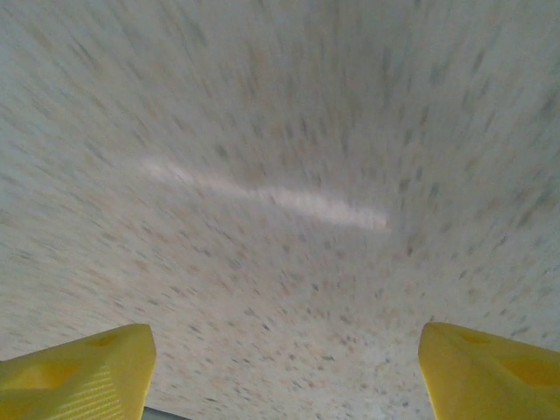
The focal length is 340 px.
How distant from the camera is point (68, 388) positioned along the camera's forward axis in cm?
6.0

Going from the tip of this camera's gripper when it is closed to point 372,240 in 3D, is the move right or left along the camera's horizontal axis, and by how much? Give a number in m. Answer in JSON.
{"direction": "right", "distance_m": 0.032}

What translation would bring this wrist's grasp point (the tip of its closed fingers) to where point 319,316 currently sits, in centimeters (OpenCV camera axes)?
(1.6, 1.1, 5.8)

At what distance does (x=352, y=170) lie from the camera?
0.373 feet

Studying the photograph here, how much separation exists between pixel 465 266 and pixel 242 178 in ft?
0.286

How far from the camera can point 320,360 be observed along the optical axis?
0.545 feet

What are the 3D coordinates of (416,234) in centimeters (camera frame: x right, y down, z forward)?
(4.8, 0.8, 12.2)

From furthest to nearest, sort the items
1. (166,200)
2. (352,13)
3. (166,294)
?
(166,294)
(166,200)
(352,13)

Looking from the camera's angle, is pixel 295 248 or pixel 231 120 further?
pixel 295 248

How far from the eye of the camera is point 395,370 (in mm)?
160

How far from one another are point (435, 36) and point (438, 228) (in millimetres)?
61

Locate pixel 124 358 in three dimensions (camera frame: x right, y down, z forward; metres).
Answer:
(-0.036, 0.033, 0.078)

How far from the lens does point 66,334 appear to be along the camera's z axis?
0.196m

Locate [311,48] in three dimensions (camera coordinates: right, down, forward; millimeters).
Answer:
(8, -47, 97)

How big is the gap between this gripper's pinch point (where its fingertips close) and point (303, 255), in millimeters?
47

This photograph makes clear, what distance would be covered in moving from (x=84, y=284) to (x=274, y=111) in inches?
5.22

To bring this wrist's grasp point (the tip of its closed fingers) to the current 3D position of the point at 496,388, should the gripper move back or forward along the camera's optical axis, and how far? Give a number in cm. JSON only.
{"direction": "back", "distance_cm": 3.1}

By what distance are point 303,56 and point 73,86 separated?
0.080 metres

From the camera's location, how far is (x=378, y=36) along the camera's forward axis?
0.304 feet

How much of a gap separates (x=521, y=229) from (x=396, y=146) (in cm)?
5.2

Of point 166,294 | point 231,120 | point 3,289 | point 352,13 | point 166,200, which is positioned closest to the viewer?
point 352,13

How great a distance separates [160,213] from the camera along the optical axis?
0.453 ft

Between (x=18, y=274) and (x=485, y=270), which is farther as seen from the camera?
(x=18, y=274)

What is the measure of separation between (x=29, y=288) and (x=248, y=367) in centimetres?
12.4

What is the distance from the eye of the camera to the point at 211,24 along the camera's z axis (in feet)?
0.324

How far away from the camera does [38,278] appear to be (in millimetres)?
174

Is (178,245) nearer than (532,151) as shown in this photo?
No
